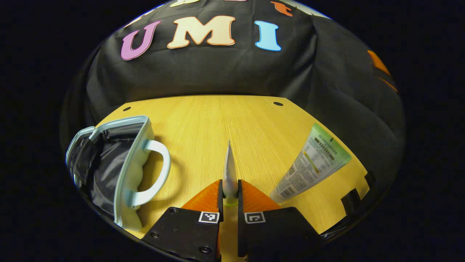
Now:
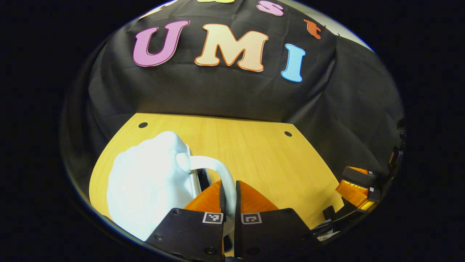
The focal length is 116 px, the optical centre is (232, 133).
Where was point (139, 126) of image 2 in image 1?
[123, 110]
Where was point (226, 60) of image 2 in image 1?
[195, 40]
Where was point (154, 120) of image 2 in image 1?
[137, 104]
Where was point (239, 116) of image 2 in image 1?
[220, 93]
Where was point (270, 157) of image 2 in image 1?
[249, 122]
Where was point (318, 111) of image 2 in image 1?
[312, 82]
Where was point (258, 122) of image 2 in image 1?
[243, 97]
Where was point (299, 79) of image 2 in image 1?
[278, 48]
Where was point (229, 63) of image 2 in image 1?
[198, 42]
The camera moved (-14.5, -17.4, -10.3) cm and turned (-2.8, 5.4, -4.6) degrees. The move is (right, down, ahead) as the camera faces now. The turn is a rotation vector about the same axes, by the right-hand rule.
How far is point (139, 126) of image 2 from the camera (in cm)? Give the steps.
In image 1: (123, 110)
Lens distortion: too large to triangulate
Estimated depth ~ 46.8 cm
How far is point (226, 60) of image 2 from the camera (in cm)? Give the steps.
In image 1: (195, 40)
Lens distortion: too large to triangulate
Estimated depth ~ 43.1 cm
